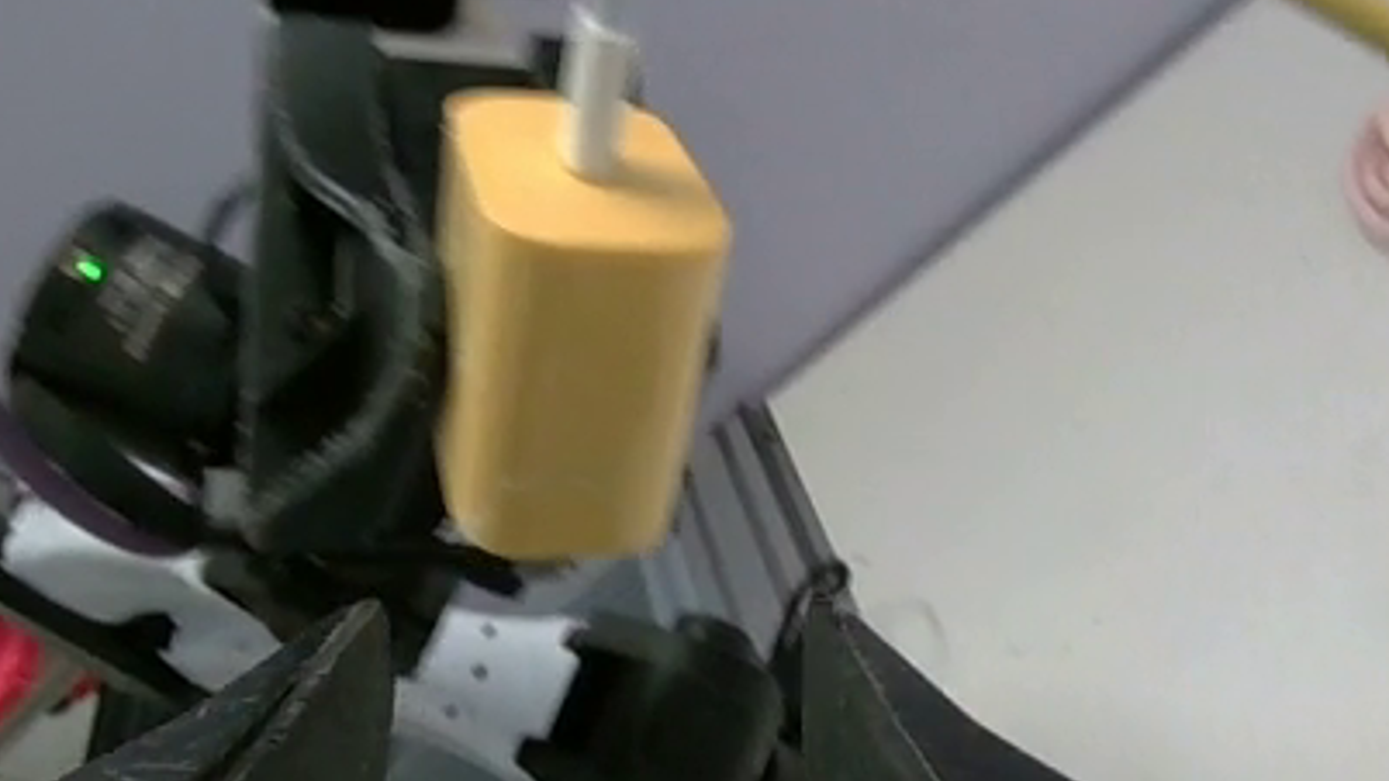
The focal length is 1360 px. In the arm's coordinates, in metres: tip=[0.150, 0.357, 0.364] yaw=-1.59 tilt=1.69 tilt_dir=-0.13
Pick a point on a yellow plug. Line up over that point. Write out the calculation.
Yellow plug: pixel (585, 285)
Spot straight below the gripper: below the image
Gap right in the image ~ 0.019 m
Gap up in the image ~ 0.024 m
Image right, in the arm's axes = (cos(yaw), sin(yaw)) = (cos(-1.59), sin(-1.59)) = (-0.019, -1.000)
Image up, in the arm's axes = (-sin(yaw), cos(yaw)) = (1.000, -0.019)
Move = gap right * image right + gap up * image up = 0.019 * (-0.019, -1.000) + 0.024 * (1.000, -0.019) = (0.024, -0.019) m
New position = tip + move = (0.150, 0.357) + (0.024, -0.019) = (0.174, 0.338) m
Distance to move = sqrt(0.024**2 + (-0.019)**2) = 0.031 m
Lined up already (within 0.02 m)? 0.031 >= 0.02, so no
